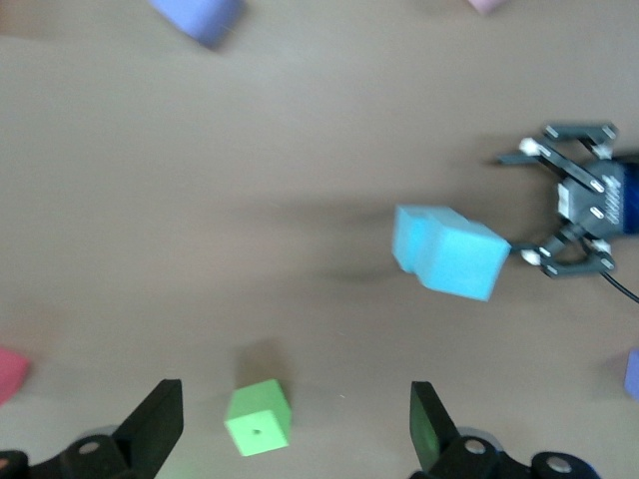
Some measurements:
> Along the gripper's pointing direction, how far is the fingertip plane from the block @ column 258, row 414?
Along where the gripper points, the separation between its tips and the block @ column 258, row 414 is 0.288m.
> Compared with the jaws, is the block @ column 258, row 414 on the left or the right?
The block @ column 258, row 414 lies to the gripper's left.
